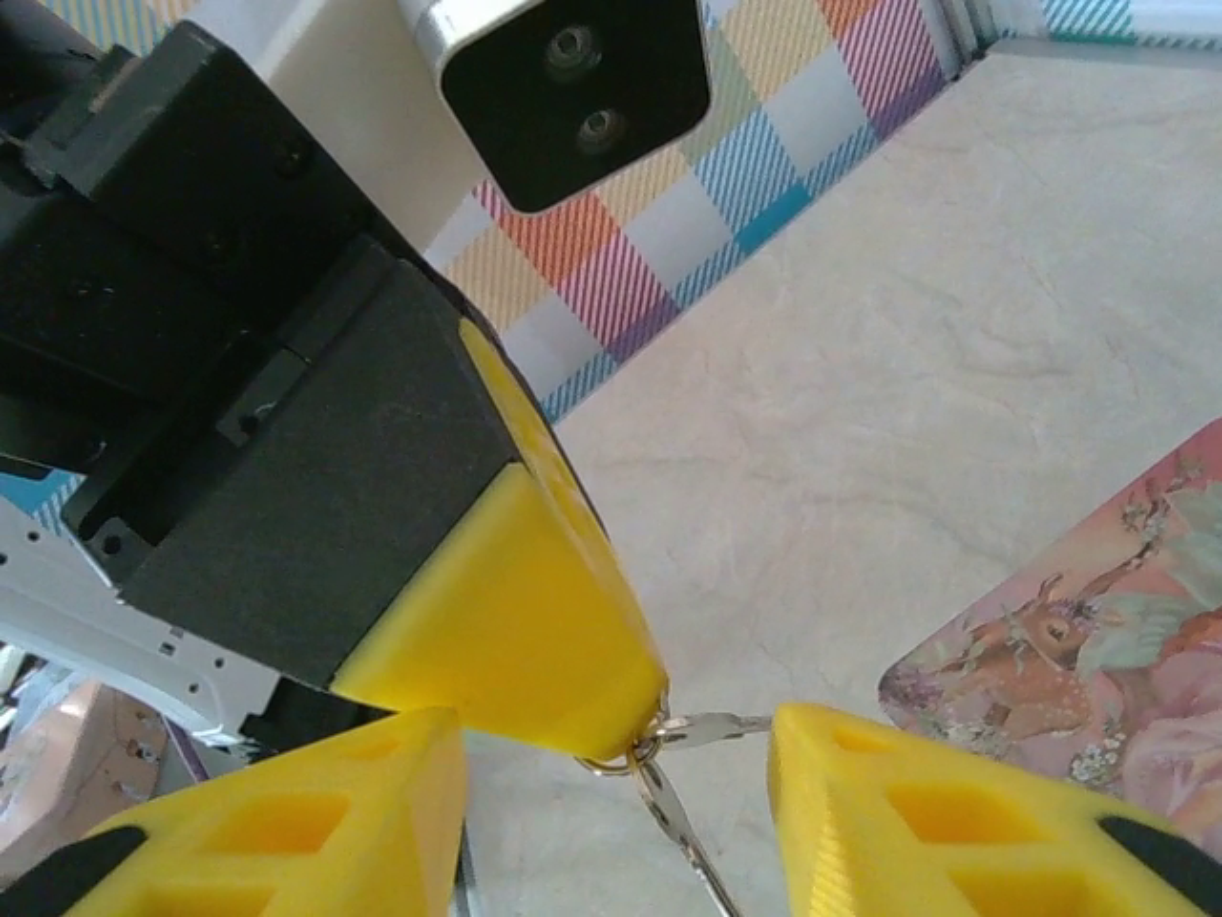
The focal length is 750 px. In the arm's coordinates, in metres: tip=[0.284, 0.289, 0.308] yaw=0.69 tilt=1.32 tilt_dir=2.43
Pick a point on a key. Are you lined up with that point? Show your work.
Key: at (642, 768)
Spot straight below the gripper: (652, 771)
Offset right in the picture ≈ -0.005 m
Offset up in the picture ≈ 0.004 m
Picture right, in the arm's axes = (cos(yaw), sin(yaw)) = (cos(0.69), sin(0.69)) = (0.771, 0.637)
Picture up, in the arm's axes = (-sin(yaw), cos(yaw)) = (-0.637, 0.771)
Move = offset right × picture right + offset up × picture up = -0.005 × (0.771, 0.637) + 0.004 × (-0.637, 0.771) = (-0.006, 0.000) m
Goal = tip + move = (0.284, 0.289) + (-0.006, 0.000) = (0.278, 0.289) m
Distance to move = √((-0.006)² + 0.000²) = 0.006 m
Lined up (within 0.02 m)? 0.006 < 0.02, so yes
